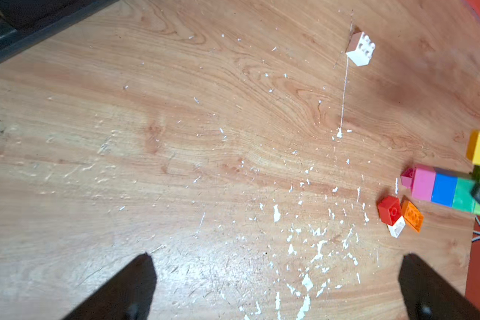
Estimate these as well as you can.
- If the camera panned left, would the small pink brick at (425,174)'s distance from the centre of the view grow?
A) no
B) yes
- B
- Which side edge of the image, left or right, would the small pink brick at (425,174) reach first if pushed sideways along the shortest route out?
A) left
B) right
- B
